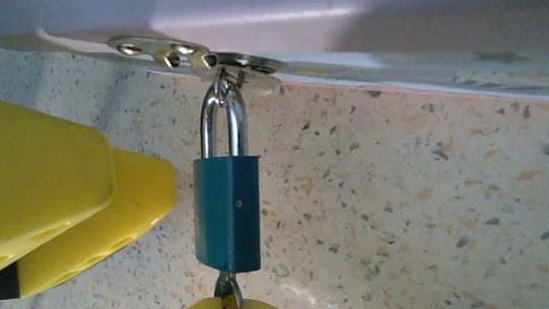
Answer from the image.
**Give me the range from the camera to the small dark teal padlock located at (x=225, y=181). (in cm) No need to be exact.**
about 8 centimetres

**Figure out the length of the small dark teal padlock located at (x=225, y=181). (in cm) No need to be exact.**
about 4 centimetres

